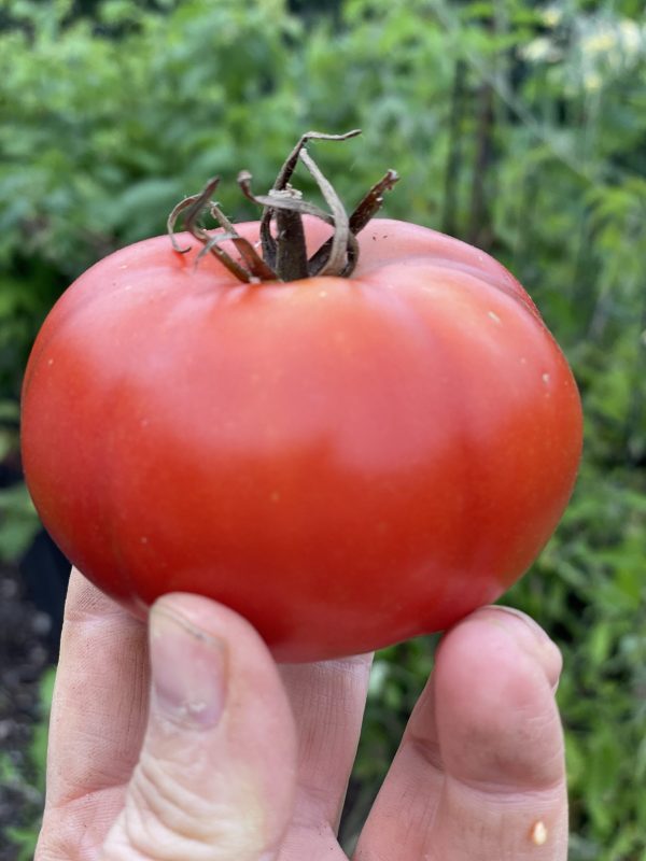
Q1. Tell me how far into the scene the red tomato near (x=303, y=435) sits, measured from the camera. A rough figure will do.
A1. About 21 cm.

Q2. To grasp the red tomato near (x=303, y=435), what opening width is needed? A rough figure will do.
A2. About 9 cm.

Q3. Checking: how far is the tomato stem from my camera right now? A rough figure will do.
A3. About 23 cm.

